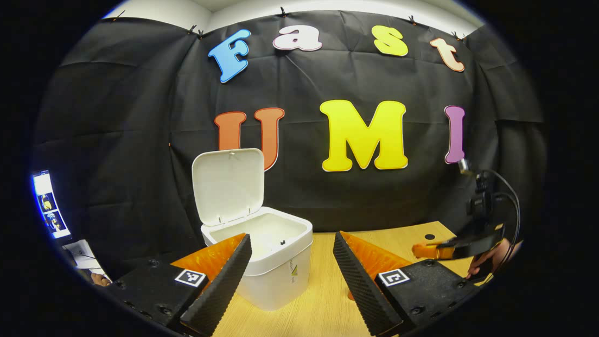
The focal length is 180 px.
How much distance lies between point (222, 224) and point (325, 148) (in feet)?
1.525

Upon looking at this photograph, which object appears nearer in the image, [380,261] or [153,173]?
[380,261]

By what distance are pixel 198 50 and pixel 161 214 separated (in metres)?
1.006

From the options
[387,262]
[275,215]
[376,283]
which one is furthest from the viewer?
[275,215]

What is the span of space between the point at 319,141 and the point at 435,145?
1.669 feet

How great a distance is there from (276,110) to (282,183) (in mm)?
332

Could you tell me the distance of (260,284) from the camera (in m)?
0.249

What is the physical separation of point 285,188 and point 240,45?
81.1 cm

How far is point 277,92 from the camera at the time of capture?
644 millimetres

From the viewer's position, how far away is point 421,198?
627mm

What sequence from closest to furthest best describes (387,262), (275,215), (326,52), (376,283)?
1. (376,283)
2. (387,262)
3. (275,215)
4. (326,52)

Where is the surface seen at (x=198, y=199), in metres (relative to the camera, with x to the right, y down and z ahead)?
(-0.207, 0.074, 0.308)

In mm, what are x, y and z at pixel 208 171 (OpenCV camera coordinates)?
(-185, 8, 317)

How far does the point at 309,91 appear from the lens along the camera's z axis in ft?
2.057

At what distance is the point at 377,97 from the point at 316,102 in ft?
0.835

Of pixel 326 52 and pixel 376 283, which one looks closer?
pixel 376 283

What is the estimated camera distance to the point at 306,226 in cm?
36.4

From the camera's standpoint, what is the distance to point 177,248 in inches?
25.81

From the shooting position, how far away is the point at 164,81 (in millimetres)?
557

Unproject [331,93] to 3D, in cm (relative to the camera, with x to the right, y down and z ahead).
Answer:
(12.6, -33.7, 61.9)

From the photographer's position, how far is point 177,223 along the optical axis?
0.684m

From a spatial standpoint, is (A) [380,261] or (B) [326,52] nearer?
(A) [380,261]

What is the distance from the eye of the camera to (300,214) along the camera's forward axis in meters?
0.712
